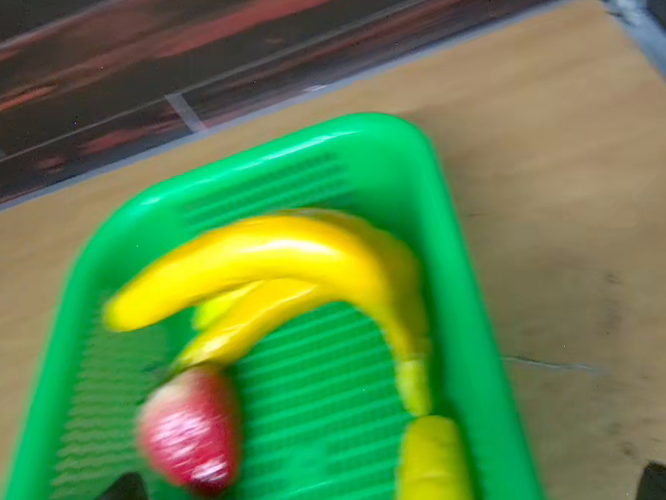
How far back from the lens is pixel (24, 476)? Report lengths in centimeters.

around 28.8 cm

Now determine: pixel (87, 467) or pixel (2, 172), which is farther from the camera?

pixel (2, 172)

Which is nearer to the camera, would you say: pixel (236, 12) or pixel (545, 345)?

pixel (545, 345)

